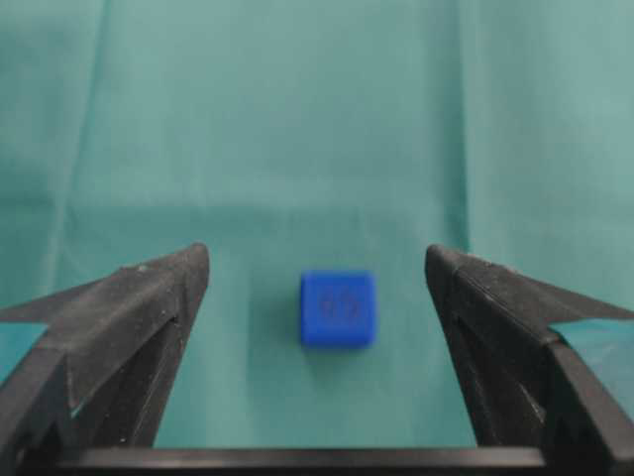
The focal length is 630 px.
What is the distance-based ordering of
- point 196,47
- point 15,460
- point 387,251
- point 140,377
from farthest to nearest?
point 196,47 → point 387,251 → point 140,377 → point 15,460

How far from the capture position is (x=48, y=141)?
396 millimetres

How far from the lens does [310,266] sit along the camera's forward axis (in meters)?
0.38

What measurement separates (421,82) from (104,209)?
21.8cm

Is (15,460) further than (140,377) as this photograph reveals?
No

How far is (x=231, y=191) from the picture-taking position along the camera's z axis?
1.277ft

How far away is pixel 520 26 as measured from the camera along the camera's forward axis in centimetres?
43.0

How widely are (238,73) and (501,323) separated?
1.099 ft

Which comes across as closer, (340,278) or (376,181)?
(340,278)

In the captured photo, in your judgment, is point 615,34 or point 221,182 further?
point 615,34

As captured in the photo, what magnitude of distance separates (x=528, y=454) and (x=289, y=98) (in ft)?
1.12

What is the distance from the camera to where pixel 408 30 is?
16.81 inches

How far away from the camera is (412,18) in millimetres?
430

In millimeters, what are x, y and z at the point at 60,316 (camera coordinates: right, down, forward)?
(-40, 14, 103)

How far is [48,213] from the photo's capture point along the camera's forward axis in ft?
1.25

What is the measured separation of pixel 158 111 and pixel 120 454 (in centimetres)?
34.3

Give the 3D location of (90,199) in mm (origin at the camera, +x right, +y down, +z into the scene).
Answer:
(-132, -21, 385)

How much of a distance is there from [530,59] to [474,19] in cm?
4.7

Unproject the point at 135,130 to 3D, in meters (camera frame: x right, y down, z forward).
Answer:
(-0.108, -0.066, 0.400)

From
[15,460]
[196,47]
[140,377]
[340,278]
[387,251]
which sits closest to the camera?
[15,460]

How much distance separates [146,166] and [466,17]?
0.24 m

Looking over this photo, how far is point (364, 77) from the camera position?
41.5cm

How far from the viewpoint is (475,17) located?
1.415ft
